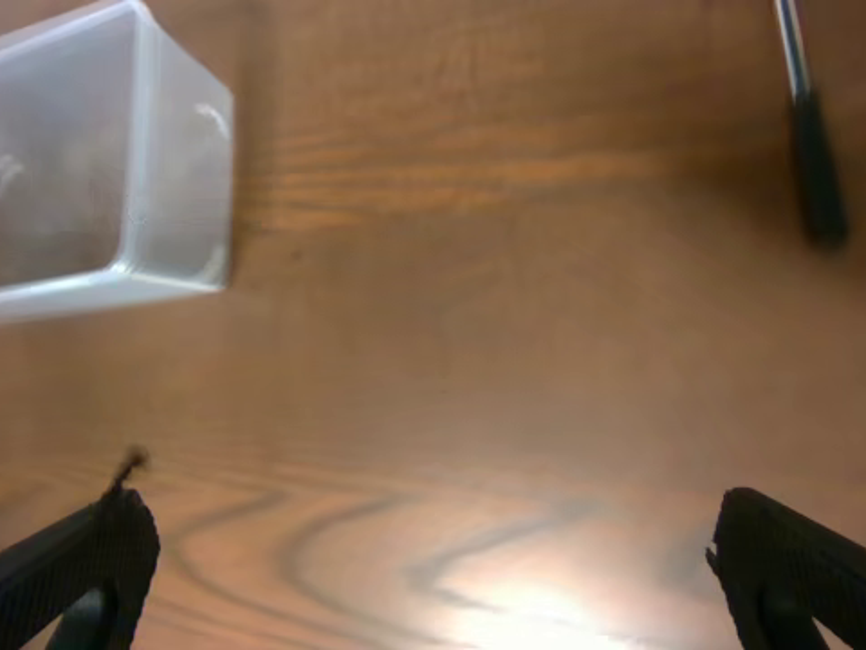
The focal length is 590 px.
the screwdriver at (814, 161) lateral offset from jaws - right 0.192 meters
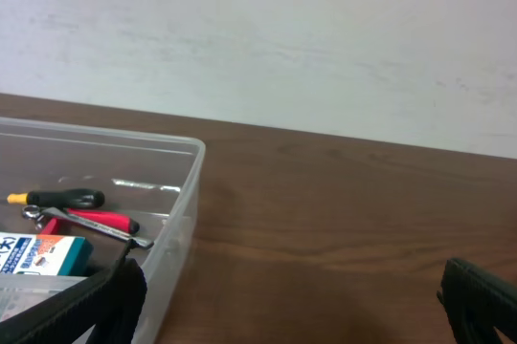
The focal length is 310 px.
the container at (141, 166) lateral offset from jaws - left 0.159 meters
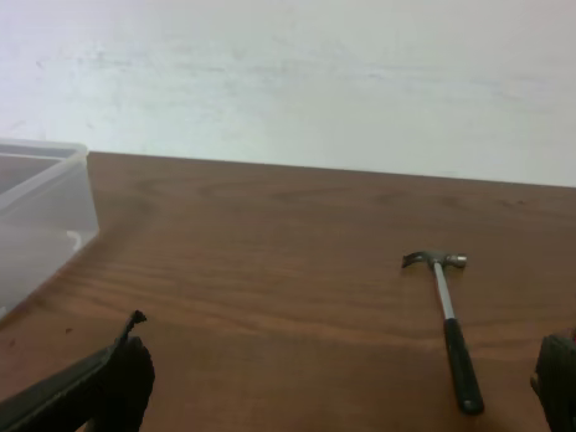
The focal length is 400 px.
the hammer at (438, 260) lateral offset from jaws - right 0.099 meters
